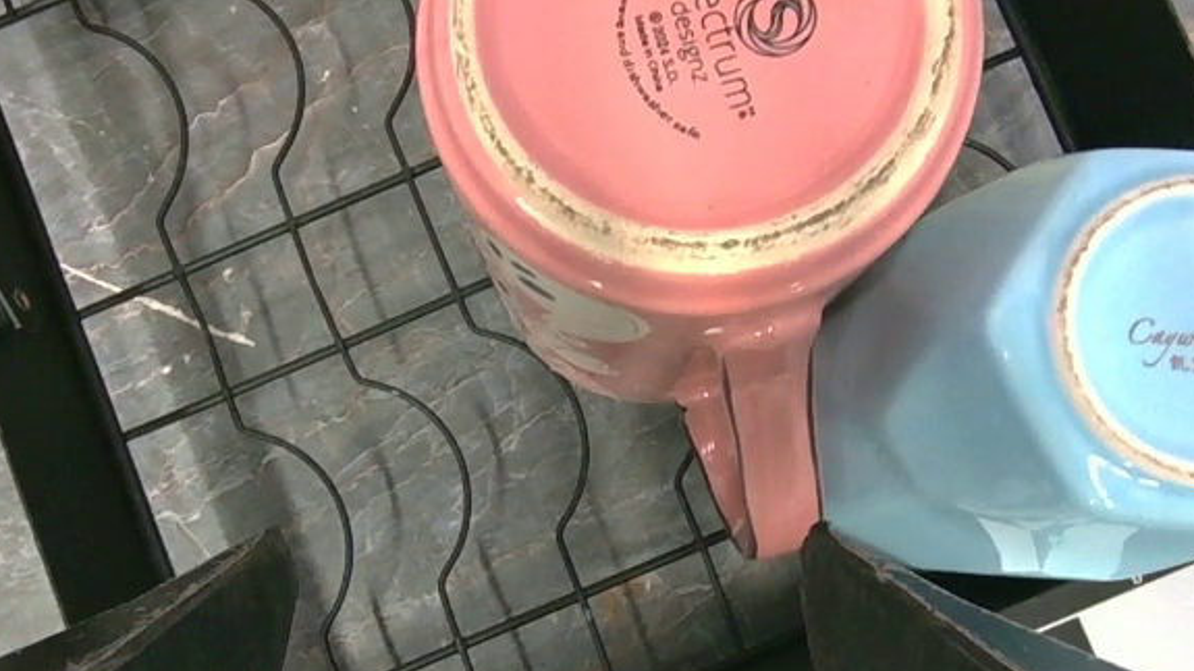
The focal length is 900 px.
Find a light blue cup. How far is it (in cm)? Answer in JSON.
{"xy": [1105, 354], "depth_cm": 13.2}
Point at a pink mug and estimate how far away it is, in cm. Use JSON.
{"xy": [702, 102], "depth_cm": 13.2}
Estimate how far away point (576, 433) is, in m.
0.270
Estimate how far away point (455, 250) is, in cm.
27.1
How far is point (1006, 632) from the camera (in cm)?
9.9
